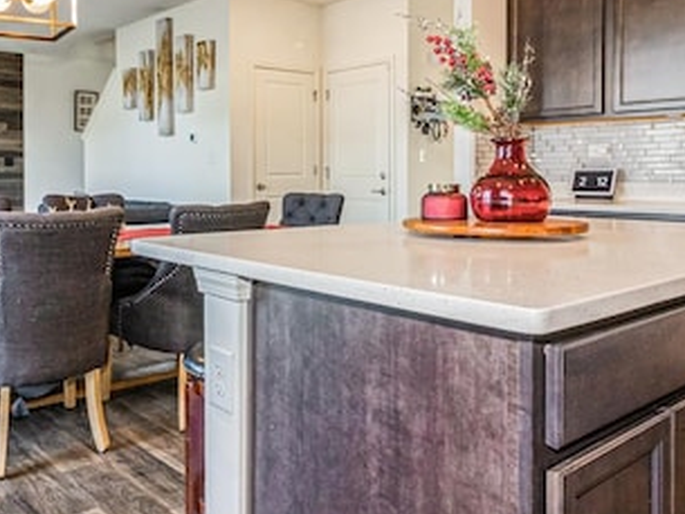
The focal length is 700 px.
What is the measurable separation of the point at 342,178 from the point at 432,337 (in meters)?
5.58

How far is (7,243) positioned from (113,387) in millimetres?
1286

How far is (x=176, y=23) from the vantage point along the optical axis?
657 cm

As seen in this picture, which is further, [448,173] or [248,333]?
[448,173]

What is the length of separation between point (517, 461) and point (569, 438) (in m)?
0.07

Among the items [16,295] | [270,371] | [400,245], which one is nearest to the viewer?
[270,371]

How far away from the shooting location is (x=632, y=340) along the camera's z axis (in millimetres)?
1059

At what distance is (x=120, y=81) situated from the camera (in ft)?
24.4

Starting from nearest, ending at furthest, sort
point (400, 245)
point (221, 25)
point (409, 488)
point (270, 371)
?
point (409, 488), point (270, 371), point (400, 245), point (221, 25)

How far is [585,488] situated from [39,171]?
354 inches

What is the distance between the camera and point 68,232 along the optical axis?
2305 millimetres

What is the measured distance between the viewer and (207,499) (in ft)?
4.75

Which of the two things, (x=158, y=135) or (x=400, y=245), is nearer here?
(x=400, y=245)

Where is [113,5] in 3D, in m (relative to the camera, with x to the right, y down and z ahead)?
(-2.22, -2.44, 6.42)

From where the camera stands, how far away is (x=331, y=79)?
6566mm

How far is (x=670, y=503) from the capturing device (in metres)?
1.19

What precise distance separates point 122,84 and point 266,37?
6.93ft

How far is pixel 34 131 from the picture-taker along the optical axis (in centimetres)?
870

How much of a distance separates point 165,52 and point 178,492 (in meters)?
5.25

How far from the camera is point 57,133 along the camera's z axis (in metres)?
8.87

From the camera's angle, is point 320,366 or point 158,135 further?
point 158,135

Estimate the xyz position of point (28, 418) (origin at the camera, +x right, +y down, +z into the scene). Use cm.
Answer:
(-138, 70, 302)

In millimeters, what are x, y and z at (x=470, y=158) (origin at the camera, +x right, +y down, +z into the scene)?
(715, -574, 4056)
